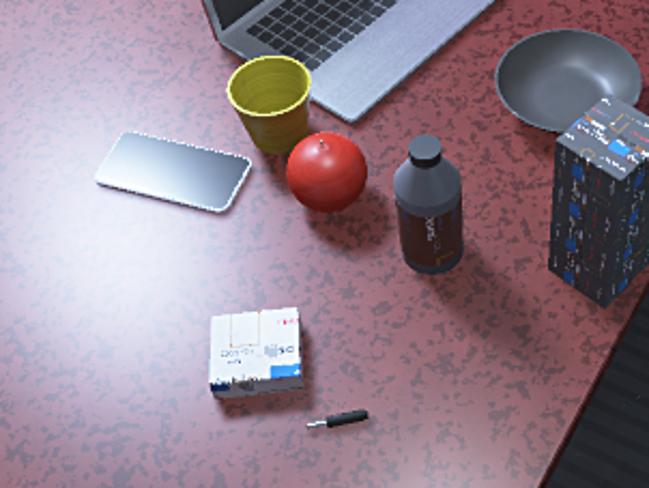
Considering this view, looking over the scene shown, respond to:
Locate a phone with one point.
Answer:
(175, 173)

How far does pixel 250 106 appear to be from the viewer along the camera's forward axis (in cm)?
122.9

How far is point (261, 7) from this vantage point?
1.35 meters

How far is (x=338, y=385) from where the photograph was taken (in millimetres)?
1043

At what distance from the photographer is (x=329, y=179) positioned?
3.635ft

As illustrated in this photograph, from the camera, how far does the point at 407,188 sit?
1.02 metres

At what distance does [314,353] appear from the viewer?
1.07 m

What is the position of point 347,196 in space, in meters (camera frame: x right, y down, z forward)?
(0.023, -0.047, 1.122)

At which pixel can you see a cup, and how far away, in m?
[269,95], 1.238 m

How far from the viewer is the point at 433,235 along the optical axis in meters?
1.05

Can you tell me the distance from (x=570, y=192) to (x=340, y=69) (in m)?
0.39

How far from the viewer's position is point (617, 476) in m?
1.65

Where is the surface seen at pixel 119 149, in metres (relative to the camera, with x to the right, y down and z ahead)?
(-0.224, -0.104, 1.242)

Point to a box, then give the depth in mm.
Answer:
[256,353], 1042 mm
